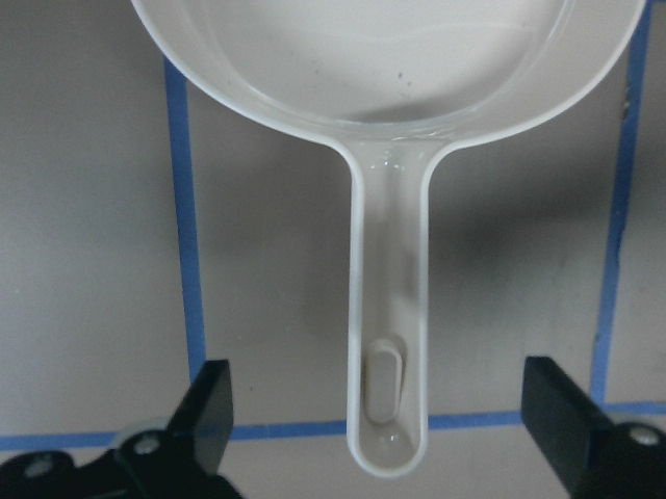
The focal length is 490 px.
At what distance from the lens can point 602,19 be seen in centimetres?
22.0

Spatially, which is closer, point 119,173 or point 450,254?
point 119,173

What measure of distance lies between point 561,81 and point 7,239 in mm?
289

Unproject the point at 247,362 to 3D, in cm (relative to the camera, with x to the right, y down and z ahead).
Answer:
(-5.4, 6.6, 28.0)

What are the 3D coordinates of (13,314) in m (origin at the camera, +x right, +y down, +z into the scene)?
(-0.179, 0.036, 0.263)

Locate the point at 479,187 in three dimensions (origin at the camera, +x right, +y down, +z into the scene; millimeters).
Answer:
(76, -34, 270)

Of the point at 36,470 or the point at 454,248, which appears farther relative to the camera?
the point at 454,248

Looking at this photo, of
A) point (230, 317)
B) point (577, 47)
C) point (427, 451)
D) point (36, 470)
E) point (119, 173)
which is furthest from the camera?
point (427, 451)

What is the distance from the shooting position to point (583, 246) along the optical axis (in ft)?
0.93

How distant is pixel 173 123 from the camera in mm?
250

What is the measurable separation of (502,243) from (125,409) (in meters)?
0.24

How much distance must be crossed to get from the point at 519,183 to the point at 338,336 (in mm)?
134

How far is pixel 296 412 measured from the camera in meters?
0.29

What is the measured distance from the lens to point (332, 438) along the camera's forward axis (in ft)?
0.96

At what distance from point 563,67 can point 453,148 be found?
7.1 cm

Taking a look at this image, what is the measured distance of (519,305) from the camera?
0.29 m

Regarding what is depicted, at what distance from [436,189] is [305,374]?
13.0 centimetres

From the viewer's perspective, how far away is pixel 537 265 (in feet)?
0.93

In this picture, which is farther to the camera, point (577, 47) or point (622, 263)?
point (622, 263)

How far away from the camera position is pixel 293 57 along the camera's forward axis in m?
0.24

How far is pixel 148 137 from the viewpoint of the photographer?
0.823 ft

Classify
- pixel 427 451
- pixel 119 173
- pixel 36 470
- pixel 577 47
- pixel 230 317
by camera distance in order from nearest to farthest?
pixel 36 470 → pixel 577 47 → pixel 119 173 → pixel 230 317 → pixel 427 451

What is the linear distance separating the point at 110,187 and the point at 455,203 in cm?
18.5
